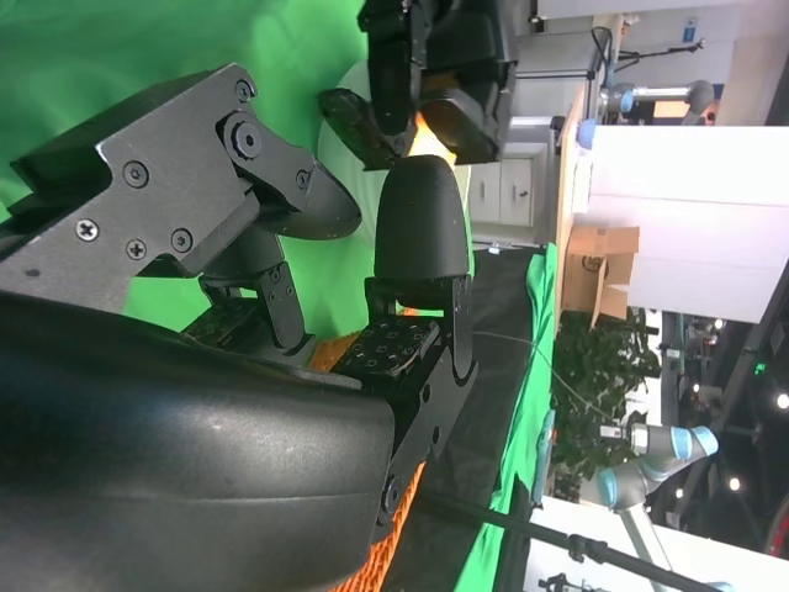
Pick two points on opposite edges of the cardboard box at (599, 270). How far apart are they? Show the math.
True size ≈ 47.6 cm
Opposite edges: (593, 326), (604, 228)
Size in pixels = √((604 − 593)² + (326 − 228)²) = 99 px
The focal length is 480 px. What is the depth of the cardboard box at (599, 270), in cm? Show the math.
Depth = focal length × true size / size in pixels = 480 × 47.6 / 99 = 230.8 cm
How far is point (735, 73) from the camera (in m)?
3.926
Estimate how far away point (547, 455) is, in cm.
172.2
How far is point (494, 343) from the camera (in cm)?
116.8
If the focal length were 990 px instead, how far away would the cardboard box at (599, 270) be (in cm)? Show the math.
Depth = focal length × true size / size in pixels = 990 × 47.6 / 99 = 476.0 cm
